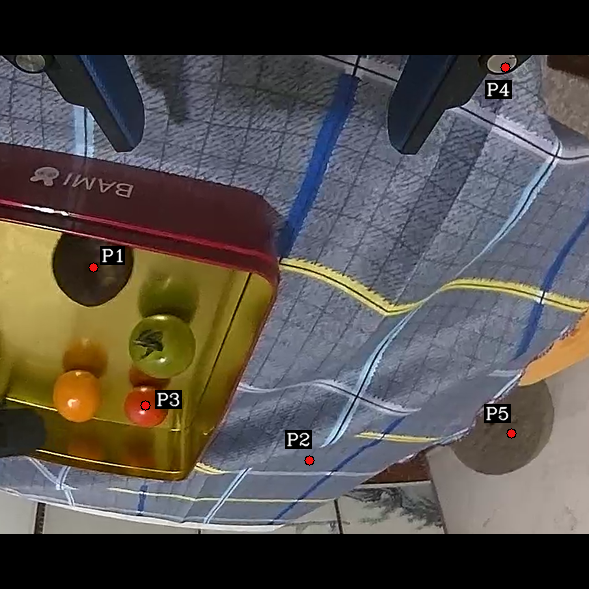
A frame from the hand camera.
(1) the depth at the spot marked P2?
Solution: Around 421 millimetres.
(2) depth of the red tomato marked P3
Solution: 267 millimetres or so.
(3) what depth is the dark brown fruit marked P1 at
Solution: 172 millimetres from the camera.
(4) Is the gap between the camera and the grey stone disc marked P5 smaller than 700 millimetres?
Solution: No
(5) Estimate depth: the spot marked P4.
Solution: 69 millimetres or so.
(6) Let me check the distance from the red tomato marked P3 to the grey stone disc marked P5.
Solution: I get 1468 millimetres.
